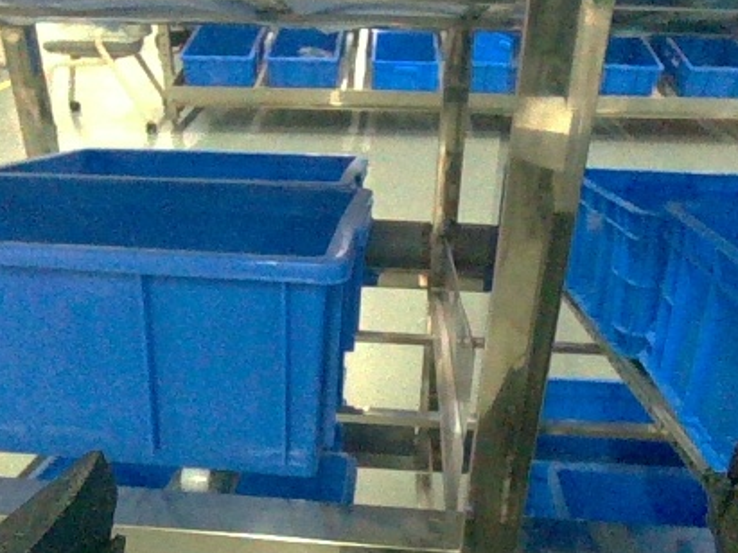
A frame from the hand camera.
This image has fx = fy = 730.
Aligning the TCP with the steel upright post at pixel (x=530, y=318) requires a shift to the right.
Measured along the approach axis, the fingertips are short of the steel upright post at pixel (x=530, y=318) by 10.5 in.
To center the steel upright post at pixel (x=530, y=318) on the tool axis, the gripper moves 3.4 in right and 5.3 in down.
